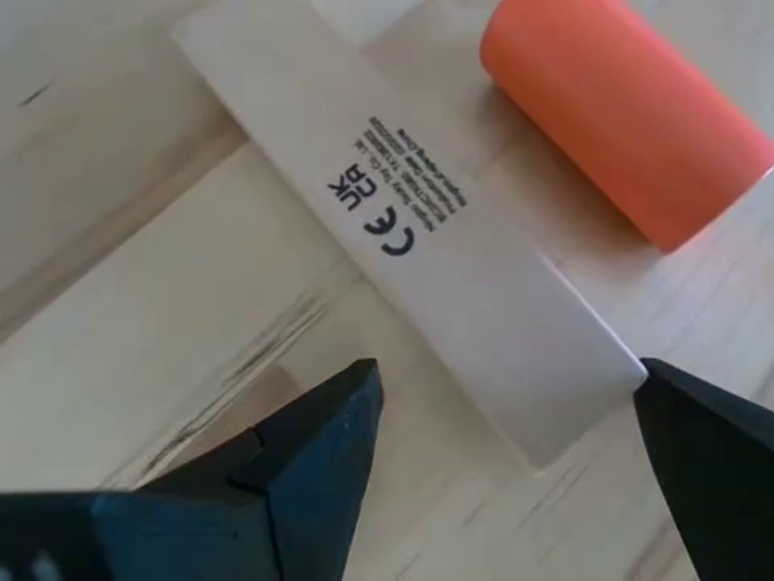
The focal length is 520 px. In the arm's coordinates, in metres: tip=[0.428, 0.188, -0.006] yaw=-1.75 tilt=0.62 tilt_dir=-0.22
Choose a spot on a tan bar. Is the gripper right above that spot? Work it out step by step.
Tan bar: pixel (418, 242)
Spot straight below the gripper: (512, 379)
Error right in the image ≈ -0.019 m
Error up in the image ≈ 0.026 m
Image right, in the arm's axes = (cos(yaw), sin(yaw)) = (cos(-1.75), sin(-1.75)) = (-0.178, -0.984)
Image up, in the arm's axes = (-sin(yaw), cos(yaw)) = (0.984, -0.178)
Move = error right × image right + error up × image up = -0.019 × (-0.178, -0.984) + 0.026 × (0.984, -0.178) = (0.029, 0.014) m
Target = tip + move = (0.428, 0.188) + (0.029, 0.014) = (0.457, 0.202) m
Length of the move = √(0.029² + 0.014²) = 0.032 m
Lined up (within 0.02 m)? 0.032 ≥ 0.02, so no
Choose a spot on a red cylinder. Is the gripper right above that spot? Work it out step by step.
Red cylinder: pixel (629, 118)
Spot straight below the gripper: (512, 379)
Error right in the image ≈ 0.020 m
Error up in the image ≈ 0.046 m
Image right, in the arm's axes = (cos(yaw), sin(yaw)) = (cos(-1.75), sin(-1.75)) = (-0.178, -0.984)
Image up, in the arm's axes = (-sin(yaw), cos(yaw)) = (0.984, -0.178)
Move = error right × image right + error up × image up = 0.020 × (-0.178, -0.984) + 0.046 × (0.984, -0.178) = (0.042, -0.028) m
Target = tip + move = (0.428, 0.188) + (0.042, -0.028) = (0.470, 0.160) m
Length of the move = √(0.042² + (-0.028)²) = 0.050 m
Lined up (within 0.02 m)? 0.050 ≥ 0.02, so no
